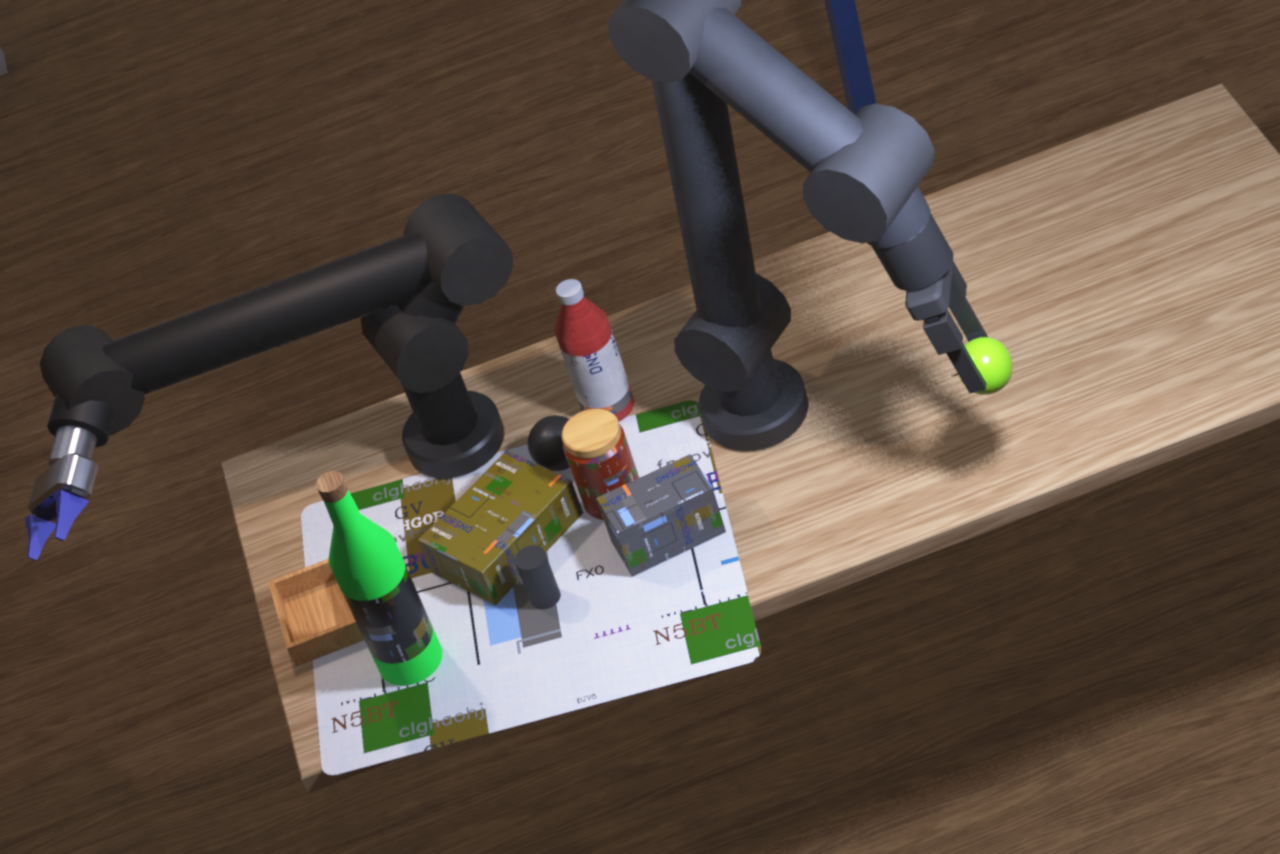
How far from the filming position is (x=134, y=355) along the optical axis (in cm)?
304.9

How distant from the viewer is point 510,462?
121.43 inches

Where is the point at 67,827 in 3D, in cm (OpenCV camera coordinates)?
(-84.4, 59.0, 387.1)

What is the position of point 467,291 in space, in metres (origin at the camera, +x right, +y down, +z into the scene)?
(-0.198, -0.156, 3.021)

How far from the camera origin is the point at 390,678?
2956mm

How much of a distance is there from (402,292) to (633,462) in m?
0.331

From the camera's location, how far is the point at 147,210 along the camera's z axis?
487.6cm

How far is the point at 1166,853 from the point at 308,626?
117.3 centimetres

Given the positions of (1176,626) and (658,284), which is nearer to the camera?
(1176,626)

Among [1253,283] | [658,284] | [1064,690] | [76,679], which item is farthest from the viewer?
[658,284]

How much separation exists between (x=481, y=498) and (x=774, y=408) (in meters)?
0.359

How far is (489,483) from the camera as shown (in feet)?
10.065

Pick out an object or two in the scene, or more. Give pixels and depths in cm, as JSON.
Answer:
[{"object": "bottle", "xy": [591, 353], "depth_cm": 309.2}]

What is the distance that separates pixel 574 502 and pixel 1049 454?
0.550 metres

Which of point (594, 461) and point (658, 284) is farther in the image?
point (658, 284)

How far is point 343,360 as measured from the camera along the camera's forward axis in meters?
4.457

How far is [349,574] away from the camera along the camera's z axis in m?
2.829

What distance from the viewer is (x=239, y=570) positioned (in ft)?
13.657
